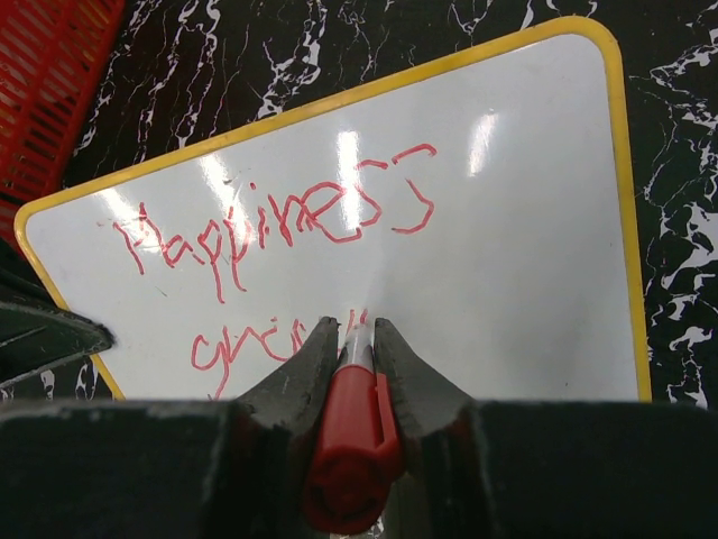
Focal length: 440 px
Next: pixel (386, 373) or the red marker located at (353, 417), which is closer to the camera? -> the red marker located at (353, 417)
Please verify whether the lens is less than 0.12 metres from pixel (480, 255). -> no
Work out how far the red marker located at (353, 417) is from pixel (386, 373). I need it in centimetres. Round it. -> 2 centimetres
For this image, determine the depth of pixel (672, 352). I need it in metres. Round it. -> 0.25 metres
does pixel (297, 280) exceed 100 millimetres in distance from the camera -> yes
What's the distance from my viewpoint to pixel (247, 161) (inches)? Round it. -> 8 inches
